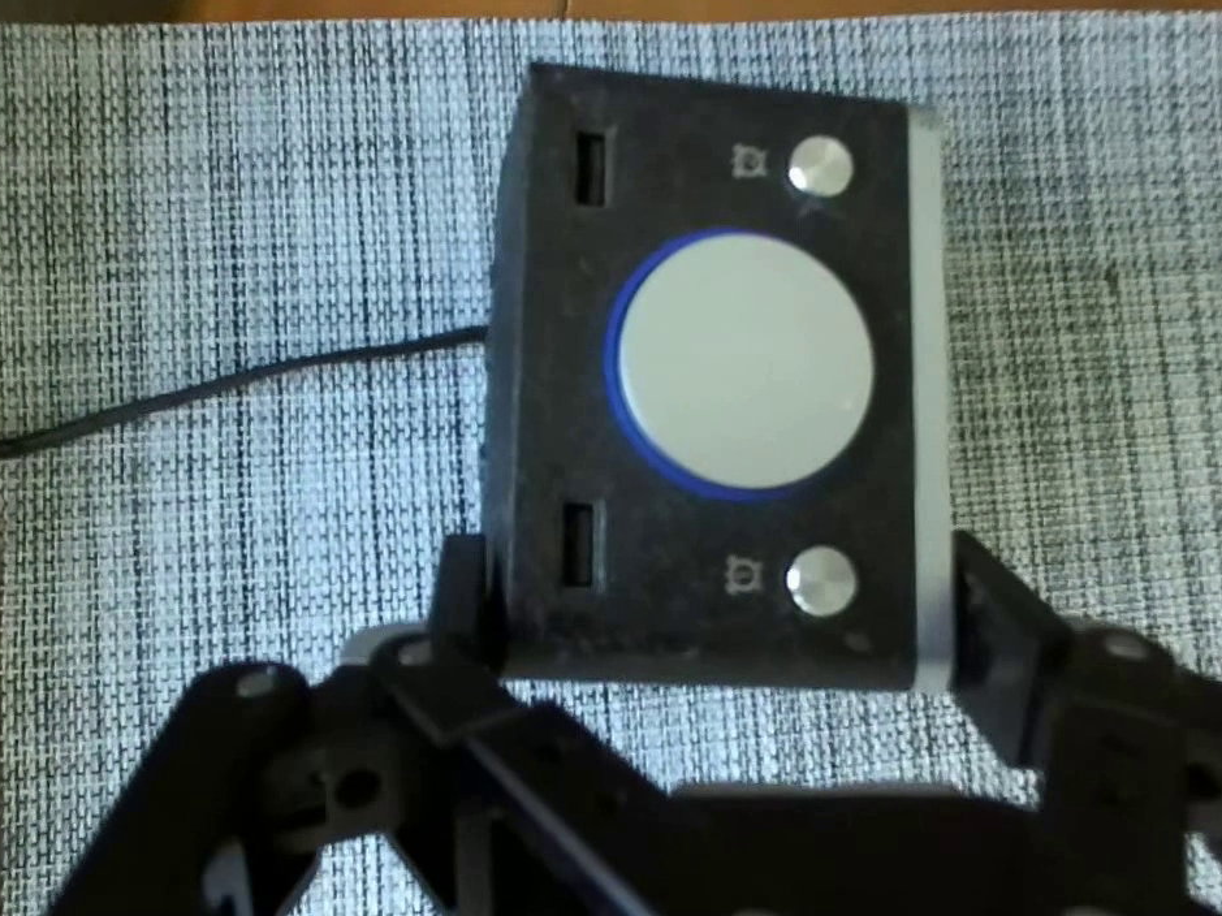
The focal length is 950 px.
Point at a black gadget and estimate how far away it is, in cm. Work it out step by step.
Position in the image: (678, 540)
Edges: (714, 684), (734, 85)
Apparent size = sqrt((734 - 714)^2 + (684 - 85)^2) = 599 px
True size: about 9.5 cm
Distance from the camera = focal length * true size / apparent size = 950 * 9.5 / 599 = 15.1 cm
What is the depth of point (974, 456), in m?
0.226
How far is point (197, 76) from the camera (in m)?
0.212
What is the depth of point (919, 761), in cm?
21.7
